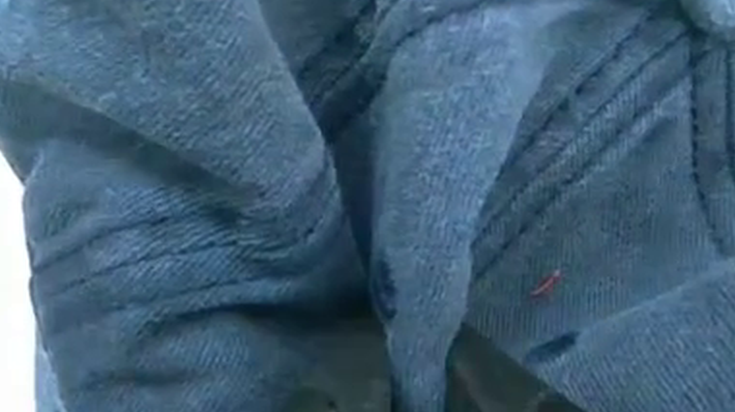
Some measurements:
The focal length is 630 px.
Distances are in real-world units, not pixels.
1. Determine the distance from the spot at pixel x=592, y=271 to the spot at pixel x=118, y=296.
0.080 meters
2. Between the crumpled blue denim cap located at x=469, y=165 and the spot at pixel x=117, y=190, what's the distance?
0.053 meters
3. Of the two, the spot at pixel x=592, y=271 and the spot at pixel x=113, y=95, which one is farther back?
the spot at pixel x=592, y=271
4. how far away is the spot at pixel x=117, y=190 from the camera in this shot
0.094 meters
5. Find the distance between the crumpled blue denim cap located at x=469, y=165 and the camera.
0.096 meters
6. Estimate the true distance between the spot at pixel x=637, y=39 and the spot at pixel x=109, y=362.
0.104 meters
